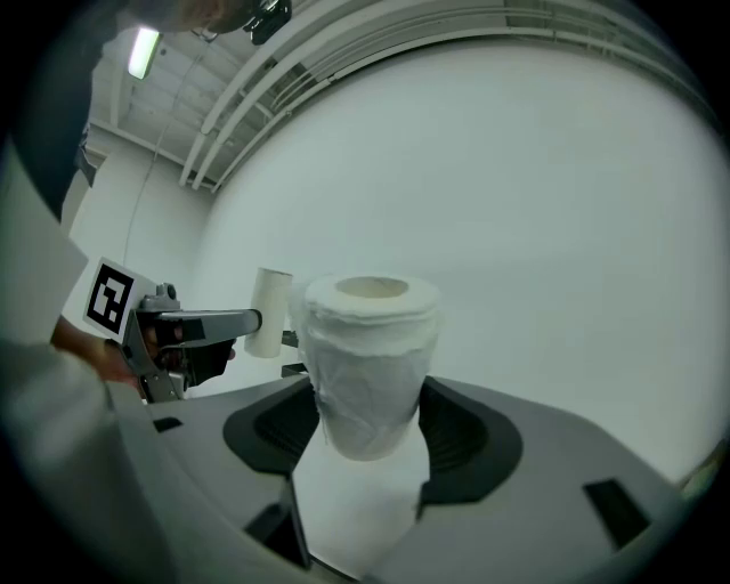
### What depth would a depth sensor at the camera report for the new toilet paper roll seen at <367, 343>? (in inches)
2.8 inches.

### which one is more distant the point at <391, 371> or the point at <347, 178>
The point at <347, 178>.

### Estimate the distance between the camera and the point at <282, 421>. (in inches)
2.6 inches.

